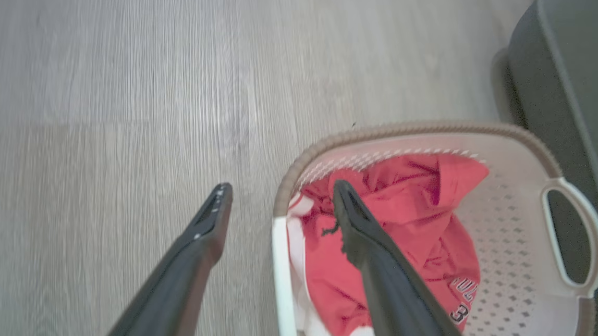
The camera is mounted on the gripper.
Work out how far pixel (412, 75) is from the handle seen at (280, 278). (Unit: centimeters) 40.7
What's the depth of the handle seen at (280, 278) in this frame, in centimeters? 16.5
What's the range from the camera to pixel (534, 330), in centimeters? 25.2
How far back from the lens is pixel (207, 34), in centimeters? 34.4
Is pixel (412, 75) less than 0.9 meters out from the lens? yep
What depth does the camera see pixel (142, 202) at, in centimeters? 28.8
